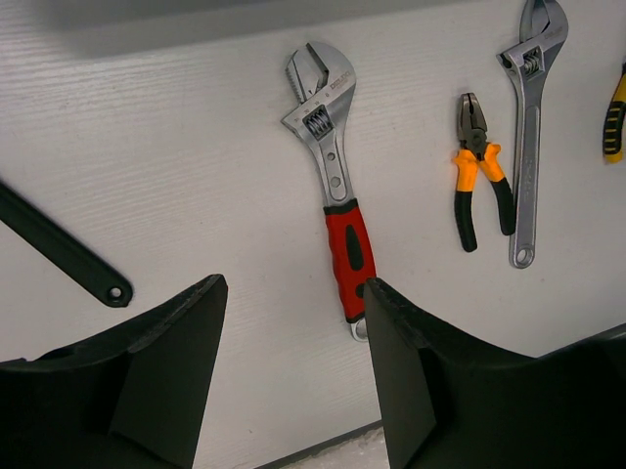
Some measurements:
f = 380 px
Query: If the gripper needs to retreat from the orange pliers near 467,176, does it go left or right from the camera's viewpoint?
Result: left
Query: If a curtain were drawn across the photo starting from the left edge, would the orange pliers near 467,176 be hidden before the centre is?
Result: no
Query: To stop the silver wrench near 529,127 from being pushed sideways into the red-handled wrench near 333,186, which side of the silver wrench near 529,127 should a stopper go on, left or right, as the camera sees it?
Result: left
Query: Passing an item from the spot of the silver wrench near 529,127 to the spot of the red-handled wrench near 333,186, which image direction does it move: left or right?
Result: left
